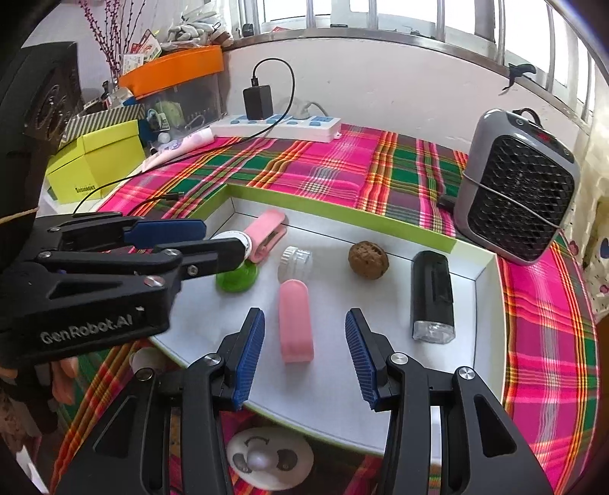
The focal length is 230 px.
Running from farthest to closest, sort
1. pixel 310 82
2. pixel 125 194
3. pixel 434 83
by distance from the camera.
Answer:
1. pixel 310 82
2. pixel 434 83
3. pixel 125 194

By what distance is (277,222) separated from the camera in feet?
0.591

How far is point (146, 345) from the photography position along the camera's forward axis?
0.448 ft

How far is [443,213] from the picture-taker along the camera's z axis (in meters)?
0.218

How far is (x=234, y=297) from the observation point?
163mm

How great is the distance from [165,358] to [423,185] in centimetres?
31.6

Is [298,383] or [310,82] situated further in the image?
[310,82]

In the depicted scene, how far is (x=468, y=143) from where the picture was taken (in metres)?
0.368

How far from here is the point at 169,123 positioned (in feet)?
1.376

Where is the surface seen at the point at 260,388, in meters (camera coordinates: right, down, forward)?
(-0.025, 0.079, 0.120)

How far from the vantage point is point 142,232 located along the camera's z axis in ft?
0.392

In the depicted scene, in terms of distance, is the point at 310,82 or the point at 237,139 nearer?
the point at 237,139

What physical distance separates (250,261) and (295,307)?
2.54 inches

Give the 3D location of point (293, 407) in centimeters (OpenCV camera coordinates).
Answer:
(-0.5, 8.6, 11.2)

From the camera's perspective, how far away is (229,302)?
16.0 cm

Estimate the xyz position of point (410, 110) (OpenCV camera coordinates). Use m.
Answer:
(0.228, -0.304, 0.387)

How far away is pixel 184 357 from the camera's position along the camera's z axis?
5.17 inches

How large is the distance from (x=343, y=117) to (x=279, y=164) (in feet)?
0.932

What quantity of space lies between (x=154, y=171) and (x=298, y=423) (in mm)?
415

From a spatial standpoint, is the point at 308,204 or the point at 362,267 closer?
the point at 362,267

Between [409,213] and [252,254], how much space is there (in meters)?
0.157

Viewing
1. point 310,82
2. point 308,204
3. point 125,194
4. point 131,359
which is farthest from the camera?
point 310,82

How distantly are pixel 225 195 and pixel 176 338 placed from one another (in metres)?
0.133
